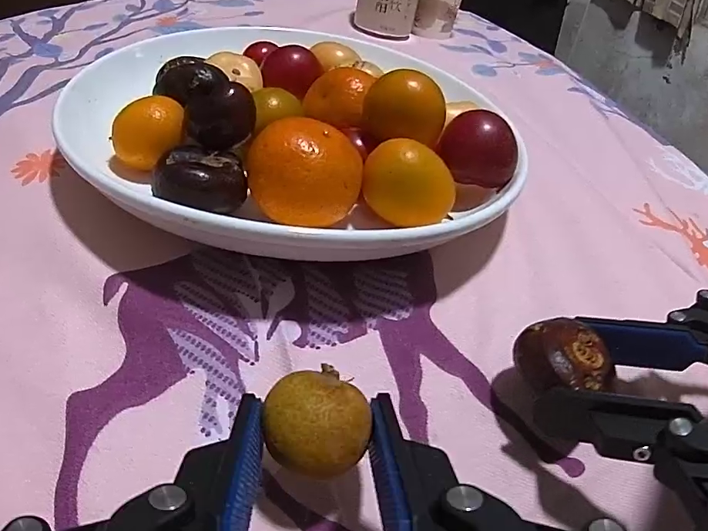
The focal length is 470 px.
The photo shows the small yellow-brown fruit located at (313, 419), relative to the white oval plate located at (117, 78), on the right.
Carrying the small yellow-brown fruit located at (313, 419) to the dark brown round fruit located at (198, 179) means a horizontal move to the left in the frame.
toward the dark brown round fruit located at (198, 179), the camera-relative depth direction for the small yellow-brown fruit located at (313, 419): farther
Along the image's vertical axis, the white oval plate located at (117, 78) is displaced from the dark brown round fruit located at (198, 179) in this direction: up.
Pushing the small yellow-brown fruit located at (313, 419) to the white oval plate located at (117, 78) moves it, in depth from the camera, farther
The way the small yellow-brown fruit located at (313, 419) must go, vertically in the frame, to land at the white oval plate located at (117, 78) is up.
